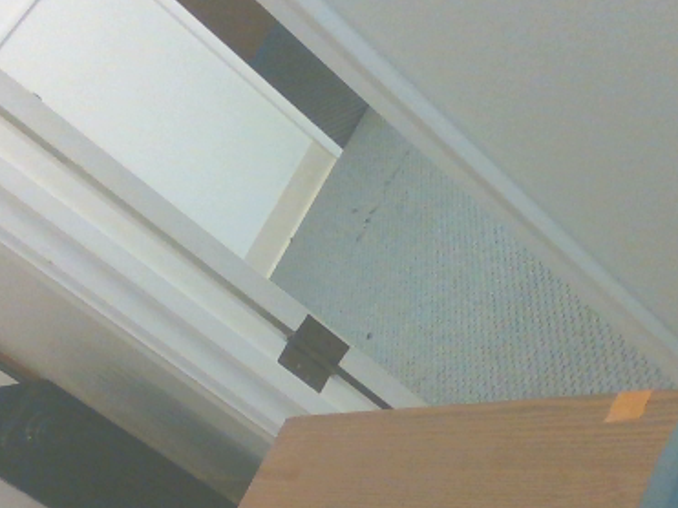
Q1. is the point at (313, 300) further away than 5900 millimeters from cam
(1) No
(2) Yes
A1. (1)

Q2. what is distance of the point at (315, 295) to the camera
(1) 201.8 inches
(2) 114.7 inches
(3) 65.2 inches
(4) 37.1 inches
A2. (2)

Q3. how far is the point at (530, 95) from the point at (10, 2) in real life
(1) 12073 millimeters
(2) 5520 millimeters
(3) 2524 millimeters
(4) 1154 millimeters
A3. (3)

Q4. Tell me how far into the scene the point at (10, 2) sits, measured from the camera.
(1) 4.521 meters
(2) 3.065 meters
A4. (2)

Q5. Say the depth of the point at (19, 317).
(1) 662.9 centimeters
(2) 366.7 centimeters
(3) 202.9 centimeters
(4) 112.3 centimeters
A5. (3)

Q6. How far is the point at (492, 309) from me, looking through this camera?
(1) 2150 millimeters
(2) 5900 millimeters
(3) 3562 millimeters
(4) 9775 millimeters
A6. (1)

